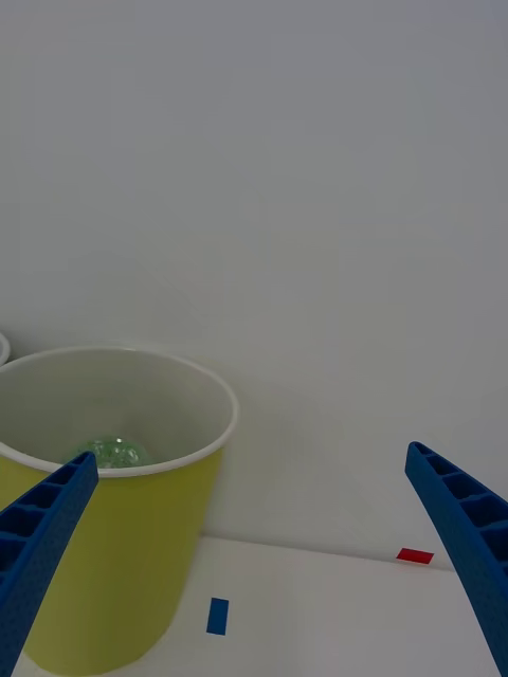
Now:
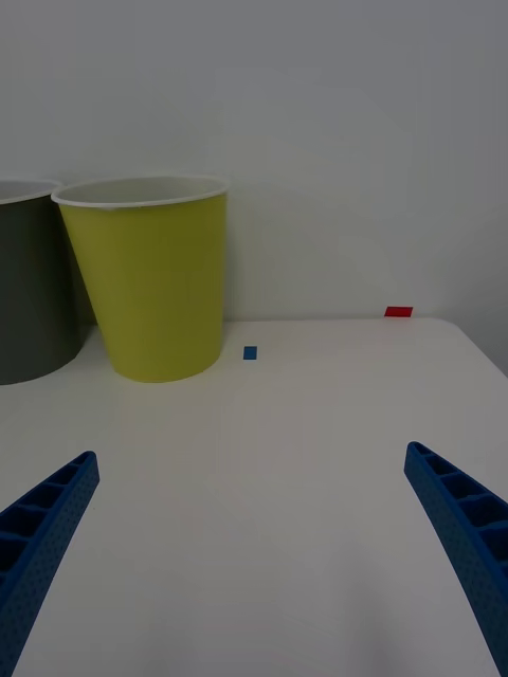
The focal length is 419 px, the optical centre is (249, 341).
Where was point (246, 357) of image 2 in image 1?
[211, 626]
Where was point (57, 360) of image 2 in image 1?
out of view
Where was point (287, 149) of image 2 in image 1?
[314, 356]
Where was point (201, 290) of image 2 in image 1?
[165, 562]
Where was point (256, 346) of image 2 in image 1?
[228, 600]
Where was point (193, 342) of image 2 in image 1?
[138, 625]
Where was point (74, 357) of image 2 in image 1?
out of view
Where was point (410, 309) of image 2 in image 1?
[429, 555]
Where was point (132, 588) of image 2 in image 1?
out of view
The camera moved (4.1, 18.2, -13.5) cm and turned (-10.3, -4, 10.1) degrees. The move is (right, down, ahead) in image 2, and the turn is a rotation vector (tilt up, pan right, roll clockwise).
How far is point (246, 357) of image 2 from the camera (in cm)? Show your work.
In image 1: (211, 626)
Lens distortion: too large to triangulate
Estimated depth: about 58.7 cm
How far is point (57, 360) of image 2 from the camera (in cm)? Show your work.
In image 1: out of view, so can't triangulate
Estimated depth: about 56.0 cm
